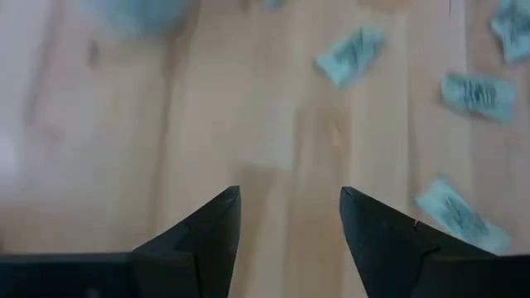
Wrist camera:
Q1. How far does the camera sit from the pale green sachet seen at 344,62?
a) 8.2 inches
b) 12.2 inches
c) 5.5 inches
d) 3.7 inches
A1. a

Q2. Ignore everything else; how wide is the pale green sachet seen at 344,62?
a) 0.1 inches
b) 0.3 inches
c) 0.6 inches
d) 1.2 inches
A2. d

